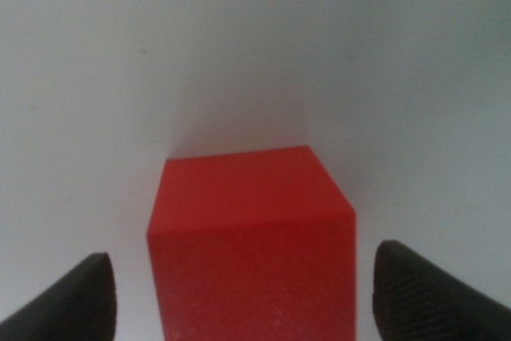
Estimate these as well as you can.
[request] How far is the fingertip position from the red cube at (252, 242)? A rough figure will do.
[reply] 0.02 m.
